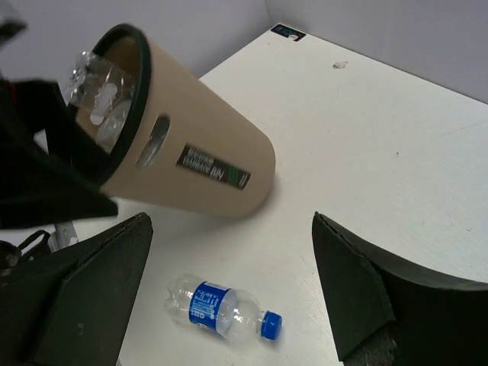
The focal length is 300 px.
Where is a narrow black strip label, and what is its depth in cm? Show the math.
Pixel: (216, 169)
Edges: (209, 178), (218, 159)
Size in the image = sqrt((218 - 209)**2 + (178 - 159)**2) = 21 px
Physical size ~ 2.4 cm
Distance = focal length * physical size / size in the image = 300 * 2.4 / 21 = 34.3 cm
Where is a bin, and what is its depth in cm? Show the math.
Pixel: (194, 164)
Edges: (118, 195), (208, 87)
Size in the image = sqrt((208 - 118)**2 + (195 - 87)**2) = 141 px
Physical size ~ 15.2 cm
Distance = focal length * physical size / size in the image = 300 * 15.2 / 141 = 32.3 cm
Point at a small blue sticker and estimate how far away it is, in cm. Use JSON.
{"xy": [288, 32], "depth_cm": 76.4}
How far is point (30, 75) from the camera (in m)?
0.594
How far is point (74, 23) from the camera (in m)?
0.585
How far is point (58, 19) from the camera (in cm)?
56.9
